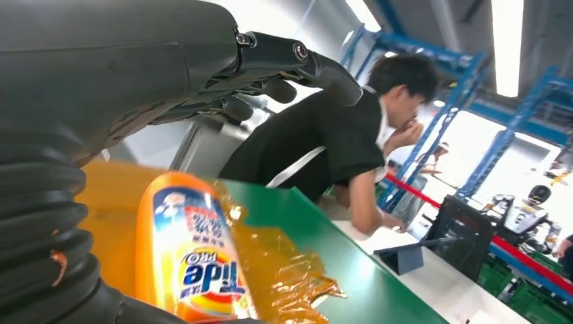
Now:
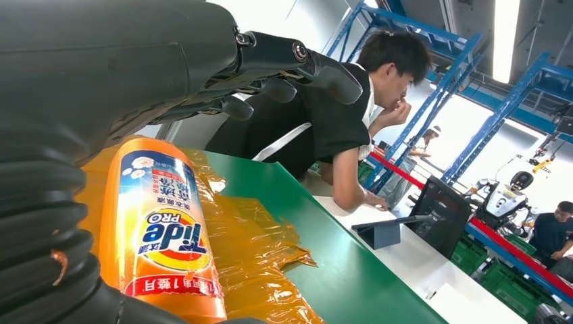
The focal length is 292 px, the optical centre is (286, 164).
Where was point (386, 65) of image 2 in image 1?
[397, 87]
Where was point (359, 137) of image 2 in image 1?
[374, 159]
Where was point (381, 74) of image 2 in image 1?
[392, 96]
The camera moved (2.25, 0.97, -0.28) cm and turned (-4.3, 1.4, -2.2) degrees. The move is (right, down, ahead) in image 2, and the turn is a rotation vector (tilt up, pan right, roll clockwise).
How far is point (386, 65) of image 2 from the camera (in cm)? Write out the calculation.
Same point in image 1: (397, 87)
Lens distortion: small
With the camera's turn undone = (397, 87) rotated by (4.3, -1.4, 2.2) degrees = (395, 68)
Shift in x = 395 - 386 = 9 px, too small to triangulate
Depth by eye ≈ 84.9 cm
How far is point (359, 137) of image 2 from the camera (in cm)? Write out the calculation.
Same point in image 1: (374, 159)
Lens distortion: small
With the camera's turn undone = (374, 159) rotated by (4.3, -1.4, 2.2) degrees = (367, 140)
Shift in x = 367 - 359 = 8 px, too small to triangulate
Depth by eye ≈ 75.1 cm
